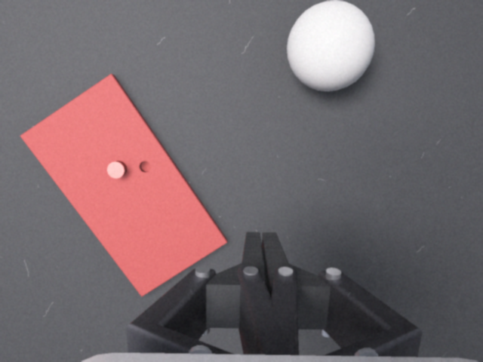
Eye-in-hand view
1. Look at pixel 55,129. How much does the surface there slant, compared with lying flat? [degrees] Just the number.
0
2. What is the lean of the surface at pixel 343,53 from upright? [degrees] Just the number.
70
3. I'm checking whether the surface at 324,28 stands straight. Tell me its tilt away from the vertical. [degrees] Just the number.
65
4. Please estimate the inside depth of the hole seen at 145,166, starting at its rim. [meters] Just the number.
0.006
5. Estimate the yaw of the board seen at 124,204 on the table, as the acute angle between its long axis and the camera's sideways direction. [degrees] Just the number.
57
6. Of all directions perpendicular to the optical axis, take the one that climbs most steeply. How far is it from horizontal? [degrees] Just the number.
10
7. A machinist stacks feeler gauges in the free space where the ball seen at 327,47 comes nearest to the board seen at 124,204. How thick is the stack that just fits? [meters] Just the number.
0.109
